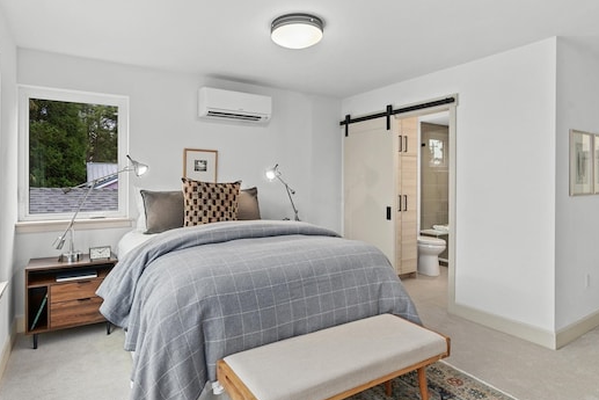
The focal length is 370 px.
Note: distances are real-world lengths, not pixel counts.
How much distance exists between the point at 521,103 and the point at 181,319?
9.73ft

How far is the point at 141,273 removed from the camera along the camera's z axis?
2017 millimetres

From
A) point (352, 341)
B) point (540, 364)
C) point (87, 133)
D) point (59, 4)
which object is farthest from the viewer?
point (87, 133)

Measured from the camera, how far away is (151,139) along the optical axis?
11.2 feet

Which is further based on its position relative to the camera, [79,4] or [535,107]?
[535,107]

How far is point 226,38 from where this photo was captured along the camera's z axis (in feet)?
8.96

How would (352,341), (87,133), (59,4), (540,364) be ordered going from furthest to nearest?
(87,133) > (540,364) > (59,4) > (352,341)

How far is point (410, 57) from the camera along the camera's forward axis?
3.24 metres

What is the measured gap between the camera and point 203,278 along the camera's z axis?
1.72 metres

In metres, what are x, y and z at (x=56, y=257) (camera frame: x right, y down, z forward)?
(-2.01, 0.48, 2.88)

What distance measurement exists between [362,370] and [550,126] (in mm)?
2386

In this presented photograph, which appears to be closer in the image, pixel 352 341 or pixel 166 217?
pixel 352 341

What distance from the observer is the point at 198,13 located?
2.31m

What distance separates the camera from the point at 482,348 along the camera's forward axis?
2.82m

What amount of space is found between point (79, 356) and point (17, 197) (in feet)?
4.72

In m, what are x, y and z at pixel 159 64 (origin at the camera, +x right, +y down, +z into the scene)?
(-1.30, -1.26, 3.27)

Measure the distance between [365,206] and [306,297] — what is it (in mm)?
2728

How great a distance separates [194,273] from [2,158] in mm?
1590

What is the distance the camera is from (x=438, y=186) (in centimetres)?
591

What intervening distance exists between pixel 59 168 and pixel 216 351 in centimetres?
242

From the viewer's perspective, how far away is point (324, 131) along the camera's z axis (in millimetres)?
4628

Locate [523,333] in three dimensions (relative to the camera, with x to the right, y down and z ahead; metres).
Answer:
(1.72, 1.03, 3.02)

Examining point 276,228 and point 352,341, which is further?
point 276,228
